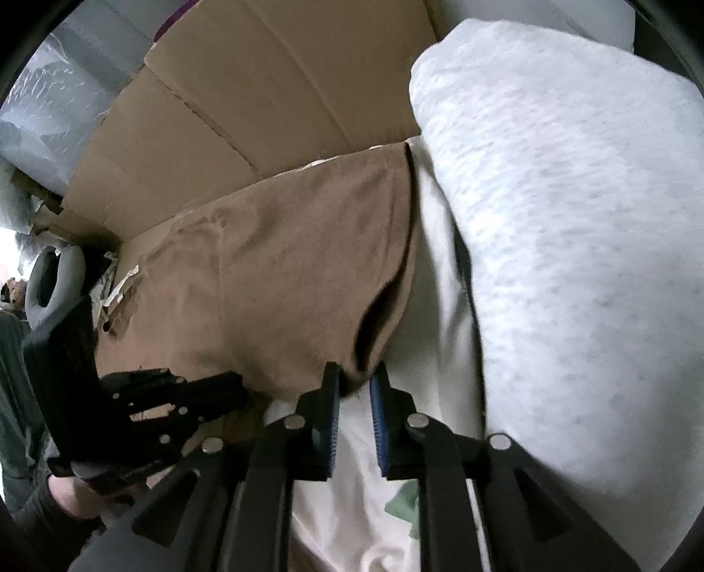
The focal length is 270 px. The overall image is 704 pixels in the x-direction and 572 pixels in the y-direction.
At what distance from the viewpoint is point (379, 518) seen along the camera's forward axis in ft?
0.46

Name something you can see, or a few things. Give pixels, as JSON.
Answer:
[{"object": "white fluffy cushion", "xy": [568, 247]}, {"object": "grey neck pillow", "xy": [49, 282]}]

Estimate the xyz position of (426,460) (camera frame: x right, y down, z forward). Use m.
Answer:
(0.020, 0.044, 0.062)

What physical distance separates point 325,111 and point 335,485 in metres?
0.31

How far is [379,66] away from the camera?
155 mm

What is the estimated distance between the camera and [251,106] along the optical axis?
198mm

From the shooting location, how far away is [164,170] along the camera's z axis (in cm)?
27.6

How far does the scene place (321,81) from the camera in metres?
0.17

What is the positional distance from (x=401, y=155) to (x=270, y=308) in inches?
6.26

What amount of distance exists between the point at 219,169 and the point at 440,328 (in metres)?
0.31

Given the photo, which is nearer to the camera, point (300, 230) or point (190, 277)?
point (300, 230)

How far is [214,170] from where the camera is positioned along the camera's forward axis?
0.28 m

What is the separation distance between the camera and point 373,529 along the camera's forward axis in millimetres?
140

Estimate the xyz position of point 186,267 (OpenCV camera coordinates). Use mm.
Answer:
(-203, -37, 282)

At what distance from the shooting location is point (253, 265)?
22.7 centimetres

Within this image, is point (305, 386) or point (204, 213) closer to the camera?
point (305, 386)

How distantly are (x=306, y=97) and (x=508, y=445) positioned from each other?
0.27 m

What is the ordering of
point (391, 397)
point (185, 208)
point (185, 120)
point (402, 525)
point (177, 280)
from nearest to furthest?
point (391, 397) < point (402, 525) < point (185, 120) < point (177, 280) < point (185, 208)
